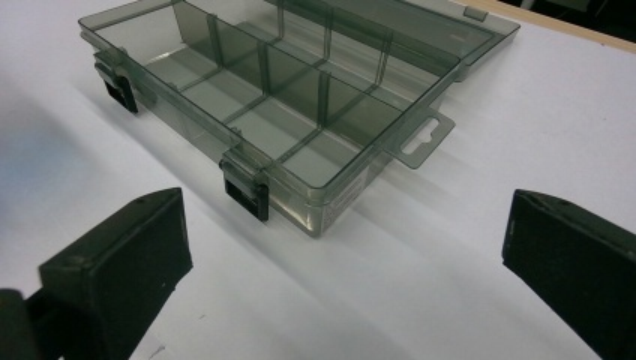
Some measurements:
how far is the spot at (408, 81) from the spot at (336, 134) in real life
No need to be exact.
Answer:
68 millimetres
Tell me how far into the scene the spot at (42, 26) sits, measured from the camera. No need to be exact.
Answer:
273 millimetres
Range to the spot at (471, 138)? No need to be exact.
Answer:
204 millimetres
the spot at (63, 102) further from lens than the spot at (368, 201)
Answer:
Yes
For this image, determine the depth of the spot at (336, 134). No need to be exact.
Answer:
198 millimetres
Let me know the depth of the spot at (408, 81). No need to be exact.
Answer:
222 millimetres
